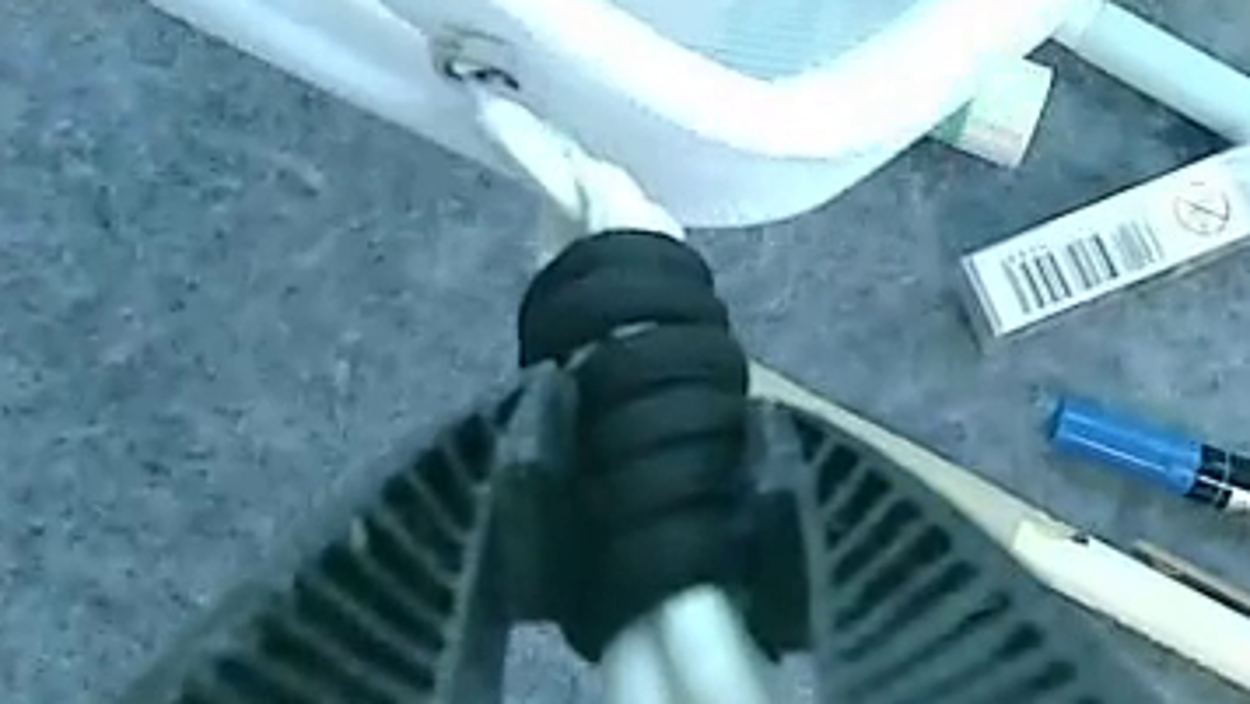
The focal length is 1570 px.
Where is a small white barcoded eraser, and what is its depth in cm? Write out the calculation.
Pixel: (1192, 215)
Edge pixels: (1107, 197), (1140, 282)
Apparent span = sqrt((1140 - 1107)^2 + (282 - 197)^2) = 91 px
True span ≈ 1.6 cm
Depth = focal length * true span / apparent span = 1570 * 1.6 / 91 = 27.6 cm
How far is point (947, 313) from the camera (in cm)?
28.7
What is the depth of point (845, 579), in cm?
10.5
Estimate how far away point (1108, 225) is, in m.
0.279
